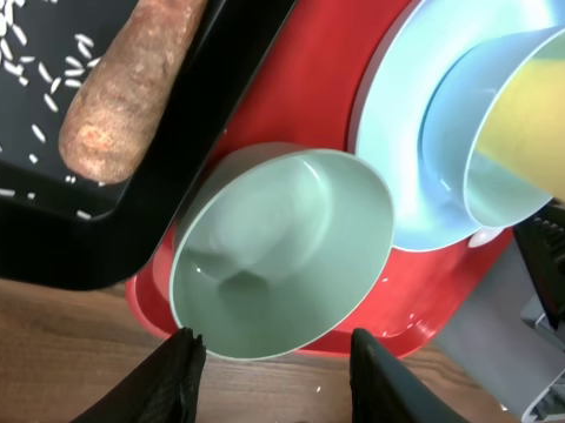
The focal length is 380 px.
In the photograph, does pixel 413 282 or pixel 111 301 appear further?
pixel 413 282

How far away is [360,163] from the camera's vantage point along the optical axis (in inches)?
6.72

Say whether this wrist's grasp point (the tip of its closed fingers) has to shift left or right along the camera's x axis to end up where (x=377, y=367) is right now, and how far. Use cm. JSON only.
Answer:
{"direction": "right", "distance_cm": 2.0}

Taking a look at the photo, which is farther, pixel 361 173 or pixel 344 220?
pixel 344 220

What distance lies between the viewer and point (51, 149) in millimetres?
155

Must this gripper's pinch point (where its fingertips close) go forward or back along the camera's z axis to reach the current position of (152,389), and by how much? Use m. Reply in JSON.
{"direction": "back", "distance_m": 0.032}

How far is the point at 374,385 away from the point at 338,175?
14.7cm

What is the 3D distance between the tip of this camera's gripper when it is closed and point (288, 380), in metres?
0.245

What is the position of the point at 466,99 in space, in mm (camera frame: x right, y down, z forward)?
(100, -61, 208)

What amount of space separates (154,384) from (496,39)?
0.247m

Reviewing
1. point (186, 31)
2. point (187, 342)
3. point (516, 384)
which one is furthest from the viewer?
point (516, 384)

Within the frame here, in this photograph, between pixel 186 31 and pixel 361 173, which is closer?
pixel 186 31

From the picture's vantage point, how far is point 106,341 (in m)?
0.216

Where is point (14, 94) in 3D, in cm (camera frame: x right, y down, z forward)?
(-10.0, -4.4, 14.0)

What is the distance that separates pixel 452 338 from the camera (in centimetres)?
36.3

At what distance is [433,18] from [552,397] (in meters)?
0.413

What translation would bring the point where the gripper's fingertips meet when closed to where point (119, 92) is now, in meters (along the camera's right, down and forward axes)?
(-0.054, -0.076, 0.036)

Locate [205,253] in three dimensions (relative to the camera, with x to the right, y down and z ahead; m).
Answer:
(-0.043, 0.023, 0.212)

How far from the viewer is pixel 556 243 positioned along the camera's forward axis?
24.9 centimetres

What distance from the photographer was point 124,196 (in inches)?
7.00

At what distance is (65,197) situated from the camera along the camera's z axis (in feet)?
0.547

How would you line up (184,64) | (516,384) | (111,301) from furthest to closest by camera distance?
(516,384) → (111,301) → (184,64)

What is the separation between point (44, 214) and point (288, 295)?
13.6cm

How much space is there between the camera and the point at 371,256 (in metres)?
0.219

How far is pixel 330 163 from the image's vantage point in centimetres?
19.6

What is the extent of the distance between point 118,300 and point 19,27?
13.7 cm

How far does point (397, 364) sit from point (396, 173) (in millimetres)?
189
